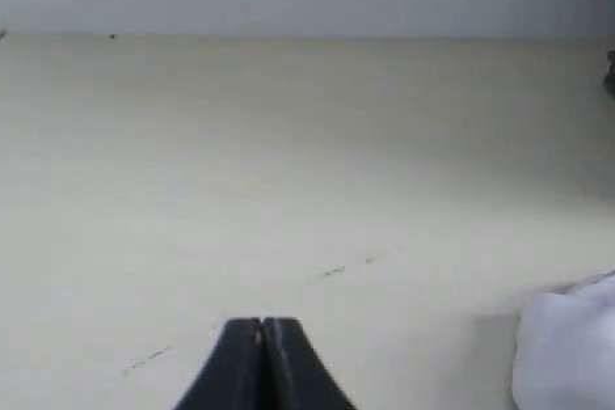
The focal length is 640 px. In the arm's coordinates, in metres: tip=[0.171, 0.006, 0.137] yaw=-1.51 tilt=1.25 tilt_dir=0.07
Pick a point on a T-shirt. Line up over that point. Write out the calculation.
T-shirt: at (609, 381)
Spot straight below the gripper: below the image
Error right in the image ≈ 0.159 m
Error up in the image ≈ 0.109 m
Image right, in the arm's axes = (cos(yaw), sin(yaw)) = (cos(-1.51), sin(-1.51)) = (0.061, -0.998)
Image up, in the arm's axes = (-sin(yaw), cos(yaw)) = (0.998, 0.061)
Move = error right × image right + error up × image up = 0.159 × (0.061, -0.998) + 0.109 × (0.998, 0.061) = (0.118, -0.152) m
New position = tip + move = (0.171, 0.006) + (0.118, -0.152) = (0.289, -0.146) m
Distance to move = √(0.118² + (-0.152)²) = 0.192 m
Lined up before moving (within 0.02 m)? 0.192 ≥ 0.02, so no
